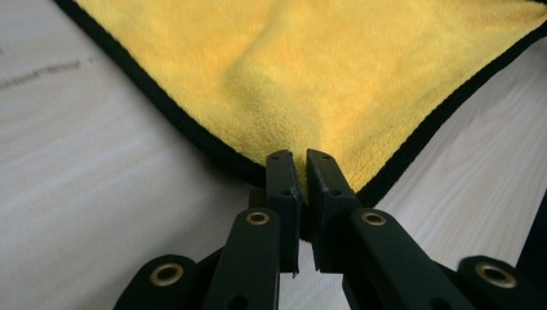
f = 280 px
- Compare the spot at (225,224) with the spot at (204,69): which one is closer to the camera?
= spot at (225,224)
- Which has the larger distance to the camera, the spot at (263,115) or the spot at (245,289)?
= spot at (263,115)
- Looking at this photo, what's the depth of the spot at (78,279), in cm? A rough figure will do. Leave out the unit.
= 12
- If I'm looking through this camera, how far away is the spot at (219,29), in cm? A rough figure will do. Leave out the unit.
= 20
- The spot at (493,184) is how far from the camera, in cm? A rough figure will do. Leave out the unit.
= 21
